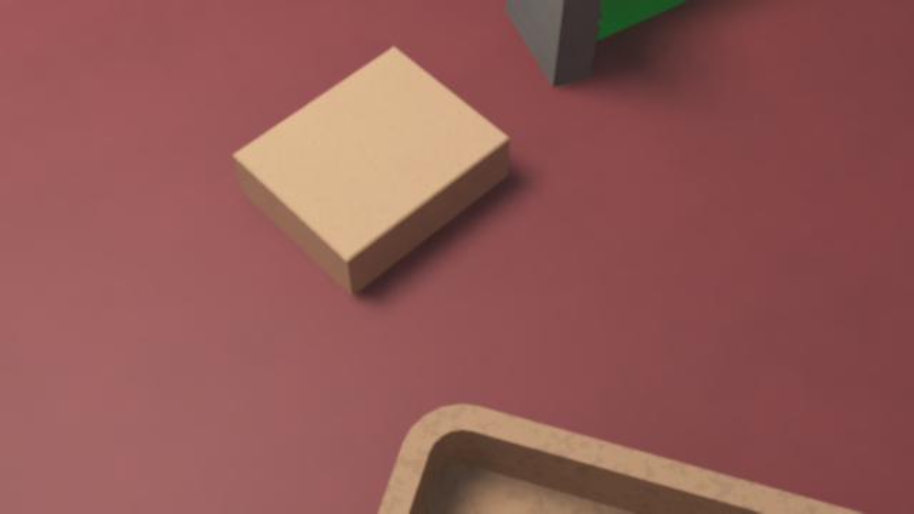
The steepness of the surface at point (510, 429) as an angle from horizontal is 0 degrees.
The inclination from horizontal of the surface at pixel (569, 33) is 90 degrees.
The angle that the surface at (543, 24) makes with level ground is 90 degrees.
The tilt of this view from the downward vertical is 33 degrees.
